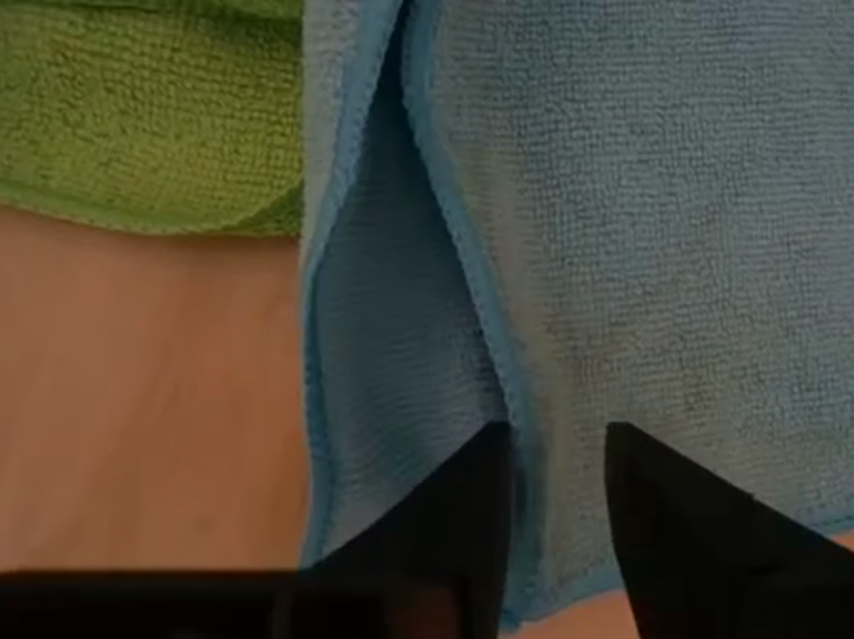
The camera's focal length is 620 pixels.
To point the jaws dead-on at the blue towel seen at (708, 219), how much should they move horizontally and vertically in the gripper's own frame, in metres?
It's 0.03m right and 0.04m up.
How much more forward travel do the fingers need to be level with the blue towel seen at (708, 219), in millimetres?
38mm along the approach axis.
